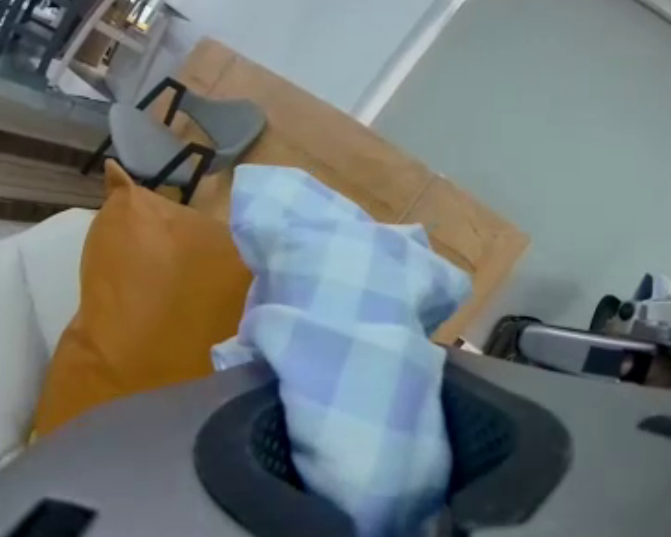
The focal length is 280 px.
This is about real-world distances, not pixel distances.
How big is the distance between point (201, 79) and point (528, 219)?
5.860ft

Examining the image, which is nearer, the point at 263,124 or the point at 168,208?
the point at 168,208

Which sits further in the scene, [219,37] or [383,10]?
[219,37]

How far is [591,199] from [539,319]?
0.57 metres

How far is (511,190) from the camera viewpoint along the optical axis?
983 mm

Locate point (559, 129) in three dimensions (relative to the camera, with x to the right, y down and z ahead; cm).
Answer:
(96.3, -55.8, 85.5)

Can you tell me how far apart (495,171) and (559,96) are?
0.49m

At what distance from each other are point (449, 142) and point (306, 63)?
2.531 feet

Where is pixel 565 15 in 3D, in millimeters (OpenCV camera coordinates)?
(1115, -1187, 705)

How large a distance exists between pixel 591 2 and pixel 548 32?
1.235 feet

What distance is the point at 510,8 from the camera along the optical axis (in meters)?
0.81

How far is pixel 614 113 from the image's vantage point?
0.73 metres

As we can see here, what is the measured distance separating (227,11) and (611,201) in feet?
7.79

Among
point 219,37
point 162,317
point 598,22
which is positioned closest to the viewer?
point 162,317

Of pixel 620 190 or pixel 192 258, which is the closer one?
pixel 192 258

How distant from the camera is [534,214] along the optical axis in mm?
968

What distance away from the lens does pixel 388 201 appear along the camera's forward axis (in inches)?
38.42

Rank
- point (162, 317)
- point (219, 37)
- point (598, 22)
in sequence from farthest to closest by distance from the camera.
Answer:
point (219, 37) > point (598, 22) > point (162, 317)

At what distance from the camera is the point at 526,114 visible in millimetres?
900

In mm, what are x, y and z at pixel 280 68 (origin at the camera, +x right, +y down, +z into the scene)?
(-299, -945, 1119)

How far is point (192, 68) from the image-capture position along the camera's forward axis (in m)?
1.25

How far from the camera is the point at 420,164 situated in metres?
0.93

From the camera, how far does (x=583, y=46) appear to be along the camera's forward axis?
71.3 centimetres
